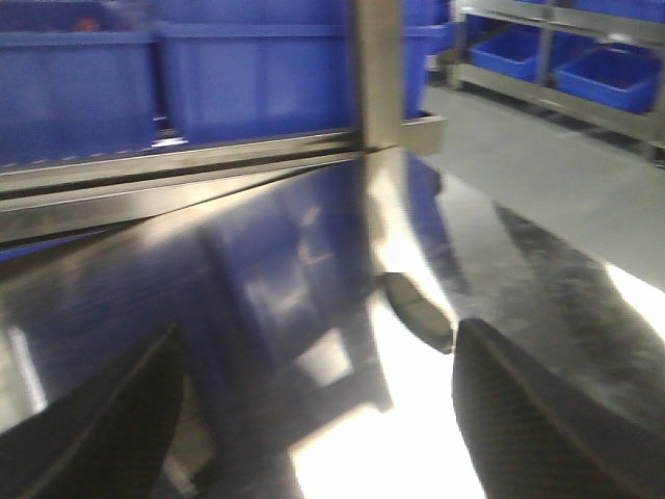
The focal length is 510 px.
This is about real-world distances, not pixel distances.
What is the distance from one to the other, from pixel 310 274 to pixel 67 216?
1.010 feet

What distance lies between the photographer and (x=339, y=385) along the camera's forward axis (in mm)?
412

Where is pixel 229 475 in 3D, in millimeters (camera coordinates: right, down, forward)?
(-63, 169, 351)

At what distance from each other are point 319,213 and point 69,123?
14.17 inches

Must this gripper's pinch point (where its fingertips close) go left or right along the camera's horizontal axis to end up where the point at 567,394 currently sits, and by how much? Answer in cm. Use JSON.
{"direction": "right", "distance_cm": 4.1}

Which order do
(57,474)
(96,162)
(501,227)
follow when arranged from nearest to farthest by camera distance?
(57,474) < (501,227) < (96,162)

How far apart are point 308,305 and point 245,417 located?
134mm

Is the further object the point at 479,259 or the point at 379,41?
the point at 379,41

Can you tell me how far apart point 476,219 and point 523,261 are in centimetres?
8.9

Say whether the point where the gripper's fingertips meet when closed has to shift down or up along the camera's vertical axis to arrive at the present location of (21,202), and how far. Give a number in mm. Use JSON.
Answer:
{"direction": "up", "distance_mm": 59}

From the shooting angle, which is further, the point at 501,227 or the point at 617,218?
the point at 617,218

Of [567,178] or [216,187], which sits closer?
[216,187]

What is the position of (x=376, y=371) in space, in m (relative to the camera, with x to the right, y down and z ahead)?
(0.045, 0.119, 0.422)

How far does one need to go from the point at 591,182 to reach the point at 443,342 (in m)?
2.187

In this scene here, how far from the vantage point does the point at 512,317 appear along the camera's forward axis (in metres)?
0.470

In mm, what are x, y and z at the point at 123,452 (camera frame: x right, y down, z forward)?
(-33, 37, 86)

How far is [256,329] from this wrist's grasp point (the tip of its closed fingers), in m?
0.361

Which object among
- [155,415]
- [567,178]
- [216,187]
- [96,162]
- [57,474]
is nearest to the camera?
[57,474]

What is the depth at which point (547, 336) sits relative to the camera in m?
0.447

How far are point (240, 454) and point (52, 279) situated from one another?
320 mm

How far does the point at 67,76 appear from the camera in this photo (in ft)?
2.171

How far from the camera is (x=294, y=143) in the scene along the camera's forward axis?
774mm

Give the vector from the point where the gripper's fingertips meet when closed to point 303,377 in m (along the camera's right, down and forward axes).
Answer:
(-0.014, 0.093, 0.299)

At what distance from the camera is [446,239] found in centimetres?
57.9

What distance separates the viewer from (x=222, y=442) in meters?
0.372

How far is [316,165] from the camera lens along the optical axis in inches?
30.21

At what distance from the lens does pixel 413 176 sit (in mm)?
718
